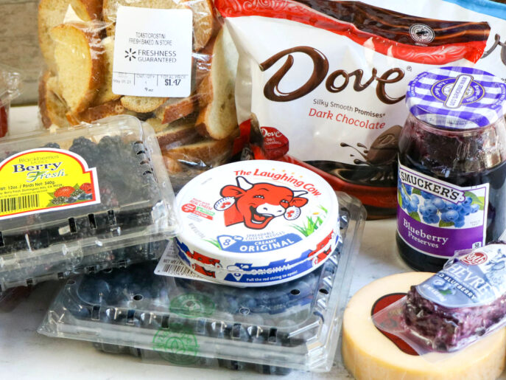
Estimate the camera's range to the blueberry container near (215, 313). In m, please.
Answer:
The camera is 0.723 m from the blueberry container near (215, 313).
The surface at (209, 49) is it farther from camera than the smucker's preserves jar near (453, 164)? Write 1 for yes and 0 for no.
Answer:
1
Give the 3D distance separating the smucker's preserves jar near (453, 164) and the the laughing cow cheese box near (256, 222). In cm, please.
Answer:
The distance is about 13.6 cm.
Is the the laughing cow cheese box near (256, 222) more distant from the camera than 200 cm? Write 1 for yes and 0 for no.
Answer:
0
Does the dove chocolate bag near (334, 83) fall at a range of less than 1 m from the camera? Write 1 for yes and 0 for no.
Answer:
1
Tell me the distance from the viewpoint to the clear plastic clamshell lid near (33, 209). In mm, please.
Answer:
737 mm or so.
